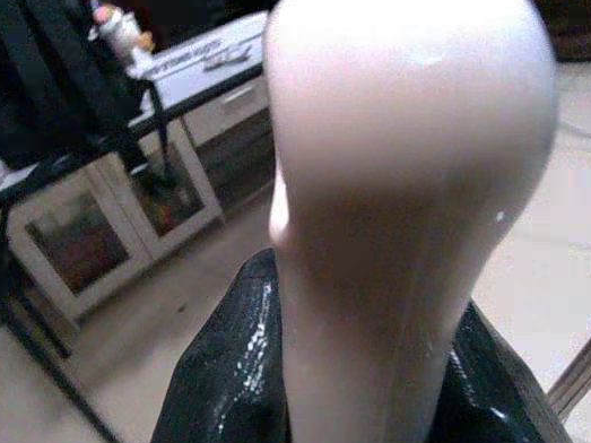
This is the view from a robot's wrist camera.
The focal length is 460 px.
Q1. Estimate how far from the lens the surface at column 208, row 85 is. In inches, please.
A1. Roughly 37 in.

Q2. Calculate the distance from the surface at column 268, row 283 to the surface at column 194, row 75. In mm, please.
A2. Roughly 1057 mm.

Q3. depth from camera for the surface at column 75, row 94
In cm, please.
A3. Roughly 74 cm.

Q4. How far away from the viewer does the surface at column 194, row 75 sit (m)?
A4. Roughly 1.04 m.

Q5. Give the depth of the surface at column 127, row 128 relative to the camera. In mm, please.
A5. Roughly 773 mm.

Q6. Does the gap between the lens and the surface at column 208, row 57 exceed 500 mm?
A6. Yes.

